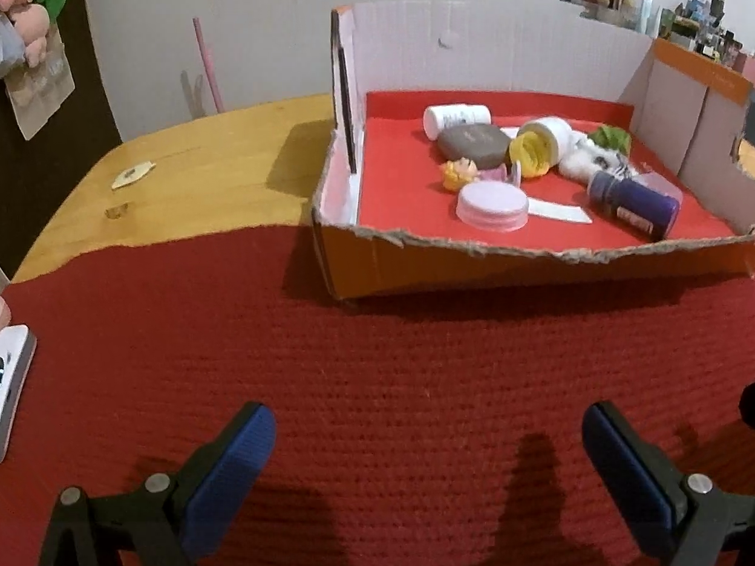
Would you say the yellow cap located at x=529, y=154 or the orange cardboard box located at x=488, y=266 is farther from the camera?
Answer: the yellow cap
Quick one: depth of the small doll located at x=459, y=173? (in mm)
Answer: roughly 210 millimetres
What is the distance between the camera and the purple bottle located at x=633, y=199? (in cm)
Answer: roughly 19.0 centimetres
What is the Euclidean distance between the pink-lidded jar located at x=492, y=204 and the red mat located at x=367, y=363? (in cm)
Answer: roughly 10.5 centimetres
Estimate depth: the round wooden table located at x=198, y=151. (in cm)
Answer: roughly 29.5 centimetres
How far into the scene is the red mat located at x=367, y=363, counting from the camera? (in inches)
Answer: roughly 5.8 inches
